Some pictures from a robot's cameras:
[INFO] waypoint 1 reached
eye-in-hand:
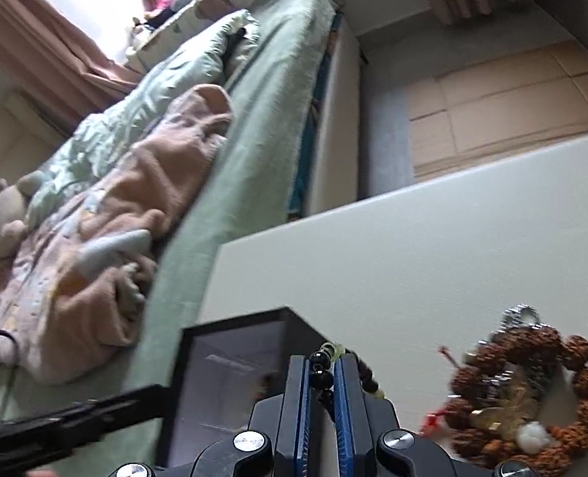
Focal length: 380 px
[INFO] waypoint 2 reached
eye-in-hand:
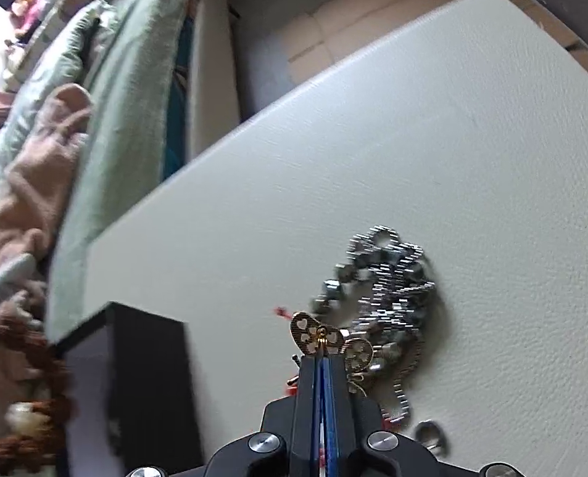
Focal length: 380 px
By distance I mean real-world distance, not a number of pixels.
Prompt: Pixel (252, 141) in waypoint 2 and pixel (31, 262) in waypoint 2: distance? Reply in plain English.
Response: About 36.9 cm apart.

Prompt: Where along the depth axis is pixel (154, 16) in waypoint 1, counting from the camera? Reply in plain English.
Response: It's about 196.2 cm away.

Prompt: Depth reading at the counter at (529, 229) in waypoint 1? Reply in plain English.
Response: 22.8 cm or so.

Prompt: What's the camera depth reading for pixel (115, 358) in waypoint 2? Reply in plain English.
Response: 18.1 cm or so.

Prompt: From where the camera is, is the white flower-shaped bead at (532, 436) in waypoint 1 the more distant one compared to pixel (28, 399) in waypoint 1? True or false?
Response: false

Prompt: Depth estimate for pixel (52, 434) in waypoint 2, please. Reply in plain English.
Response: Roughly 14.7 cm.

